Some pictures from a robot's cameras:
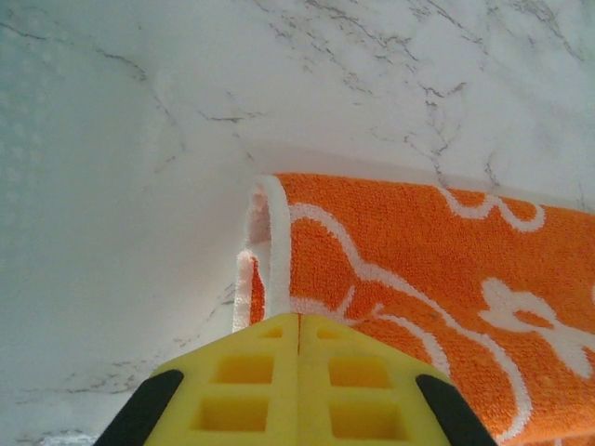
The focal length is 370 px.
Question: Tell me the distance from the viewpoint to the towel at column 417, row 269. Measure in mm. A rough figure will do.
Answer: 150mm

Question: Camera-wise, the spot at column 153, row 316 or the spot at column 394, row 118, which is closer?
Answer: the spot at column 153, row 316

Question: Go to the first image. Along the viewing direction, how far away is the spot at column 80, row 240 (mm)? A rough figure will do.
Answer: 130mm

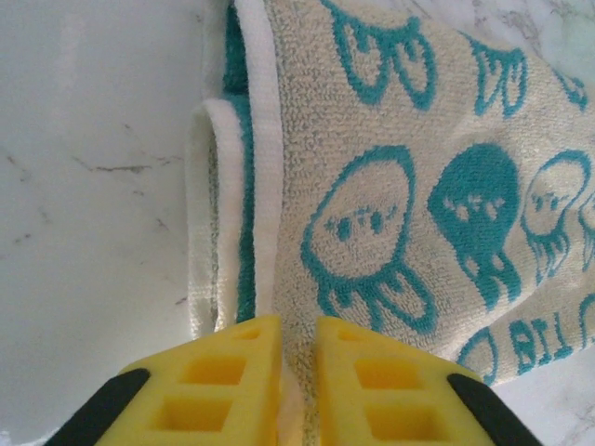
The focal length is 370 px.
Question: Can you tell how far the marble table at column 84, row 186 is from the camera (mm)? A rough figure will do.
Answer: 89mm

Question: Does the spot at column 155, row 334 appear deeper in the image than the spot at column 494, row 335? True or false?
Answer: false

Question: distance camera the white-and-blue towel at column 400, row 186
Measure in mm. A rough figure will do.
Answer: 121mm

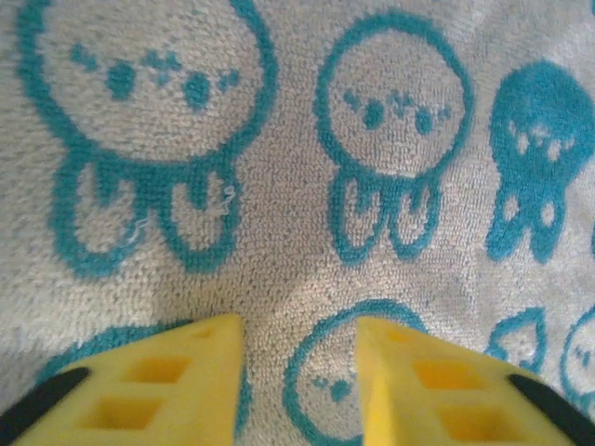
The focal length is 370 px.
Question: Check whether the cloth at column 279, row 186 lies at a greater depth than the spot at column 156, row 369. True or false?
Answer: true

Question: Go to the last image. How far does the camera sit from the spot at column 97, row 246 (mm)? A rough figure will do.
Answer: 83mm

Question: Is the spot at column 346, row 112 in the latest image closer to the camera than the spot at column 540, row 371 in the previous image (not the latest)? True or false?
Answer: true

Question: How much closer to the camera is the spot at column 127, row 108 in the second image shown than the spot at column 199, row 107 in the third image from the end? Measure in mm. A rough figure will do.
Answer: 52mm

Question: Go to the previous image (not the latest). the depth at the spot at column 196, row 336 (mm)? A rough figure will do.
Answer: 106mm

